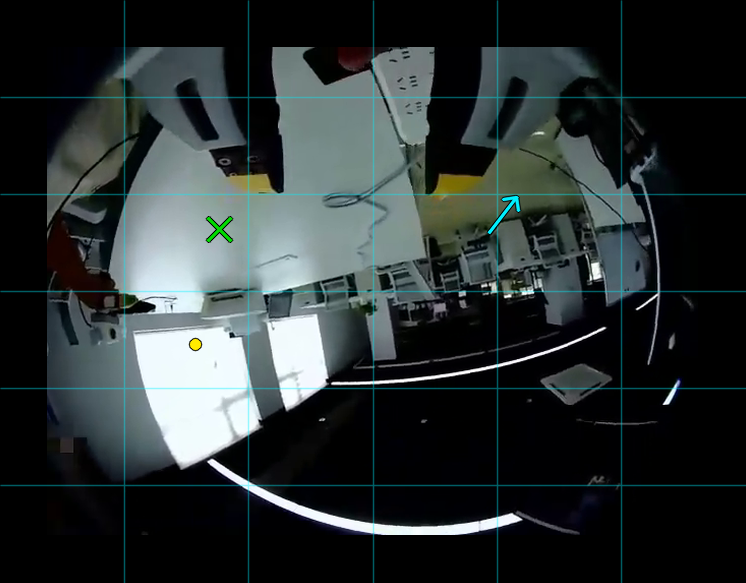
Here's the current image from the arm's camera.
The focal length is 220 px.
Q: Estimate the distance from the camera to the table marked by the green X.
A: Approx. 0.41 meters.
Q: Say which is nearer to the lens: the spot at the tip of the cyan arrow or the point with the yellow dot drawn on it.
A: The spot at the tip of the cyan arrow.
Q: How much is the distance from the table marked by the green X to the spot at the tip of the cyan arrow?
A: Approx. 2.84 meters.
